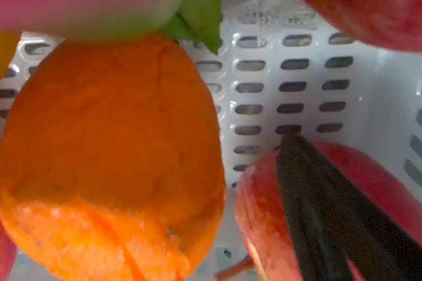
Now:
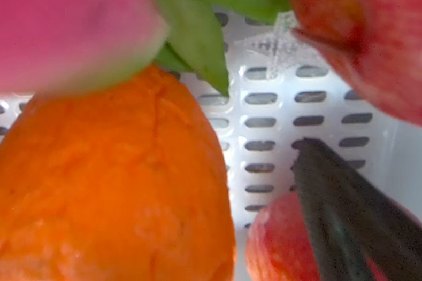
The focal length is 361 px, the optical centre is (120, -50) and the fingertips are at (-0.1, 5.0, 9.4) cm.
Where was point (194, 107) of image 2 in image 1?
[192, 68]
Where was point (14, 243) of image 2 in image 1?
[35, 172]
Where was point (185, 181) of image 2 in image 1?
[184, 123]
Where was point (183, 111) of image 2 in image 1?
[182, 69]
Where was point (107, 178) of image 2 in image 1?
[117, 117]
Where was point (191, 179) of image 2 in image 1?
[189, 122]
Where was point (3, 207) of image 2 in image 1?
[25, 143]
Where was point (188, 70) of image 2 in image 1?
[189, 37]
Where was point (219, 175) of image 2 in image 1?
[212, 124]
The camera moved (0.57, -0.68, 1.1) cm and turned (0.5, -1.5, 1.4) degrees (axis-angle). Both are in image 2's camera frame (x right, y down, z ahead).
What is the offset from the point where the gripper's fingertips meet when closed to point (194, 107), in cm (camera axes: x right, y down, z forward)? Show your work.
Same point in image 1: (192, 68)
Lens distortion: small
Without the rotation = (192, 68) rotated by (-0.5, 1.5, -1.4) degrees = (205, 70)
Parallax in y = 70 - 107 = -37 px
Pixels from centre = 70 - (-50) = 120 px
Depth = (focal length × move down - pixels from centre × move ahead) / parallax = (361 × (-0.68) - 120 × 1.1) / (-37) = (-245.48 - 132) / (-37) = -377.48 / (-37) = 10.2 cm
Right of the camera ≈ 2.1 cm
Down from the camera ≈ 4.2 cm
From the fingertips = (right, down, depth) - fingertips = (2.1, 4.2, 10.2) - (-0.1, 5.0, 9.4) = (2.2, -0.8, 0.8) cm
If I closed now, would that point be between the fingertips? maybe
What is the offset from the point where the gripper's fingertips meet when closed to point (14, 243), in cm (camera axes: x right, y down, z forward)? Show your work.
Same point in image 1: (35, 172)
Lens distortion: small
Without the rotation = (35, 172) rotated by (-0.5, 1.5, -1.4) degrees = (50, 177)
Parallax in y = 177 - 243 = -66 px
Pixels from centre = 177 - (-50) = 227 px
Depth = (focal length × move down - pixels from centre × move ahead) / parallax = (361 × (-0.68) - 227 × 1.1) / (-66) = (-245.48 - 249.7) / (-66) = -495.18 / (-66) = 7.5 cm
Right of the camera ≈ -2.2 cm
Down from the camera ≈ 5.7 cm
From the fingertips = (right, down, depth) - fingertips = (-2.2, 5.7, 7.5) - (-0.1, 5.0, 9.4) = (-2.1, 0.7, -1.9) cm
If I closed now, would that point be between the fingertips? maybe
